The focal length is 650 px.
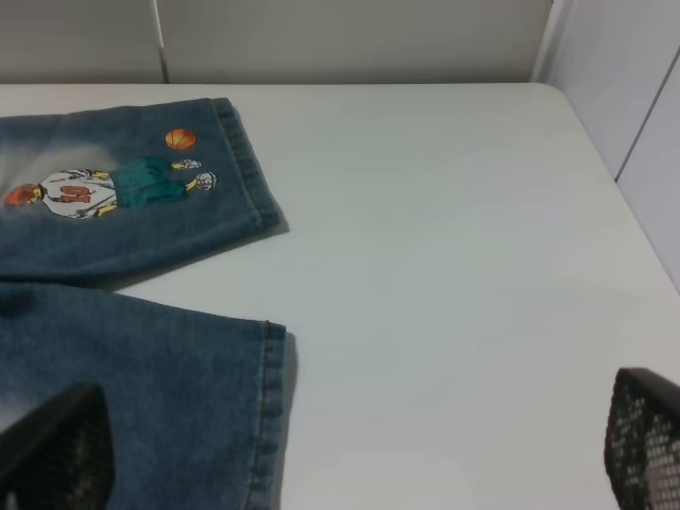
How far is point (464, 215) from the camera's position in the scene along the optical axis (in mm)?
554

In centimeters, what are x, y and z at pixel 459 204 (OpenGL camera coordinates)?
(10.2, 4.6, -56.4)

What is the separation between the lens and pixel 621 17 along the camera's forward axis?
571mm

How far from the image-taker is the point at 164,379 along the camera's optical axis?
423 mm

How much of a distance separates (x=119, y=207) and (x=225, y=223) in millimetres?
87

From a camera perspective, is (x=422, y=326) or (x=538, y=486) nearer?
(x=538, y=486)

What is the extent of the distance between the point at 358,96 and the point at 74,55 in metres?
0.294

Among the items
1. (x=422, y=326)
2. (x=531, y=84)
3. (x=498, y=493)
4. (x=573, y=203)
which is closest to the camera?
(x=498, y=493)

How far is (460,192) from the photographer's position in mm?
575

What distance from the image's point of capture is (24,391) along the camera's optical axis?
413 millimetres

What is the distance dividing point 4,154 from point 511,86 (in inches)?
19.62

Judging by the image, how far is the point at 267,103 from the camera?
64.9 centimetres

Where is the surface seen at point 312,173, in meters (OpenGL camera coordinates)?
(-0.027, 0.075, -0.581)

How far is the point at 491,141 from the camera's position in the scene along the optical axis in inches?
24.72

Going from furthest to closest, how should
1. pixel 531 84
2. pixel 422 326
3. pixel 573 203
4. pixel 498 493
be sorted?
pixel 531 84, pixel 573 203, pixel 422 326, pixel 498 493

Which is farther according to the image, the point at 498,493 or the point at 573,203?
the point at 573,203

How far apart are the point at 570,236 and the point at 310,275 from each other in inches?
8.72

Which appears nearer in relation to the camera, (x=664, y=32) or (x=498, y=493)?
(x=498, y=493)

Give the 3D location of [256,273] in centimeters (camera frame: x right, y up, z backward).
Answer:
(-6.6, -1.3, -49.5)

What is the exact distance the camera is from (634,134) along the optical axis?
1.839ft

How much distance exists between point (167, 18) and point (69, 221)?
0.253 metres

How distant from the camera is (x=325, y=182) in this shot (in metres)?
0.573

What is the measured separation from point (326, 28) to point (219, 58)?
0.117 metres
